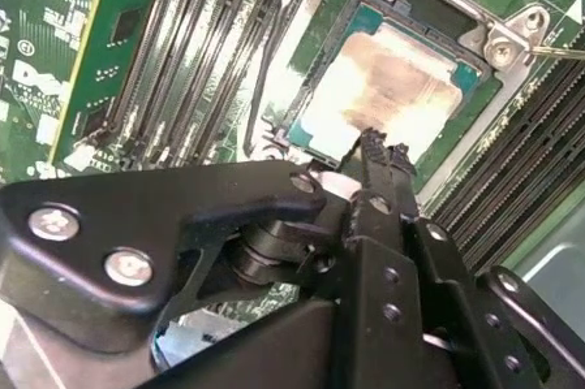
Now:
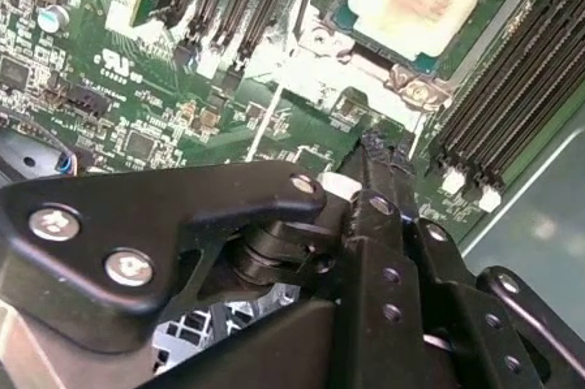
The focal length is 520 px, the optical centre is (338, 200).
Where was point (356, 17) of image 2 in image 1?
[310, 137]
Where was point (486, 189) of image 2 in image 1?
hidden
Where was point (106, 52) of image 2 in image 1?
[39, 164]
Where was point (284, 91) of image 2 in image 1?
hidden
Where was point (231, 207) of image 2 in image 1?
on the gripper
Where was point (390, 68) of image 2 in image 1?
hidden
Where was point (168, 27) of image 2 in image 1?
[103, 147]
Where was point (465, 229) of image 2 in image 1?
hidden
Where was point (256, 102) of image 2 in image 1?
hidden
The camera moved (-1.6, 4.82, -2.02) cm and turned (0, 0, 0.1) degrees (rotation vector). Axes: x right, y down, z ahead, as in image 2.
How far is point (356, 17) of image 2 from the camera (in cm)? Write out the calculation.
Match in image 1: (310, 137)
Lens distortion: small
Without the rotation = (310, 137) rotated by (0, 0, -0.1) degrees = (310, 137)
Parallax in y = 137 - 17 = 120 px
Pixels from centre = 137 - 200 = -63 px
Depth = (focal length · move down - pixels from centre · move ahead) / parallax = (520 · 4.82 - (-63) · (-2.02)) / 120 = (2506.4 - 127.26) / 120 = 2379.14 / 120 = 19.8 cm
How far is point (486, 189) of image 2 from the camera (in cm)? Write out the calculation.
Match in image 1: hidden, so can't triangulate
Depth ≈ 23.4 cm
